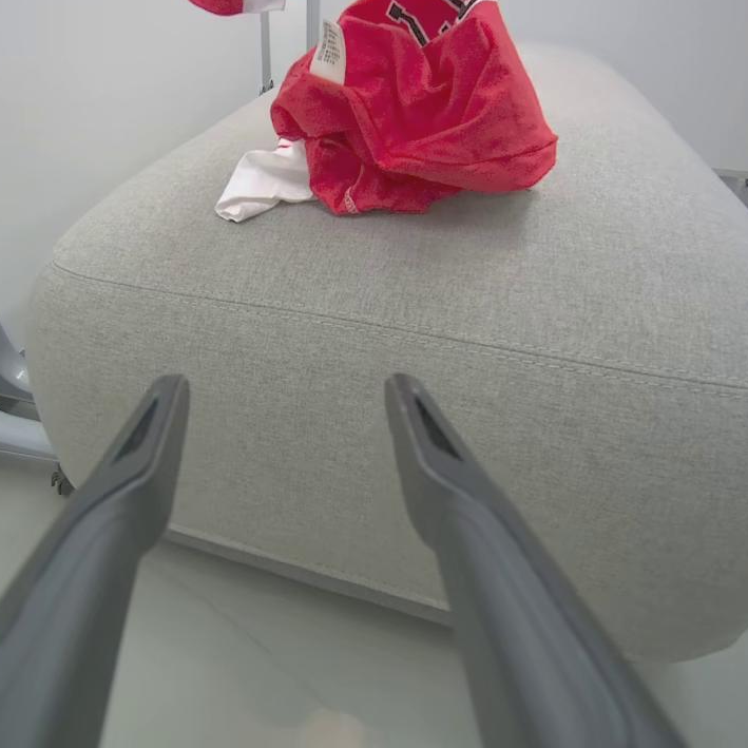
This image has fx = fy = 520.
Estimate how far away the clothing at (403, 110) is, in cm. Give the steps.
True size ≈ 13.1 cm
Edges: (305, 154), (520, 59)
Size in the image = √((520 - 305)² + (154 - 59)²) = 235 px
Depth = focal length · true size / size in the image = 520 · 13.1 / 235 = 29.0 cm
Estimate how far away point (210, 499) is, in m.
0.39
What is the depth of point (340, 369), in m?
0.29
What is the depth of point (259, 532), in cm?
39.4
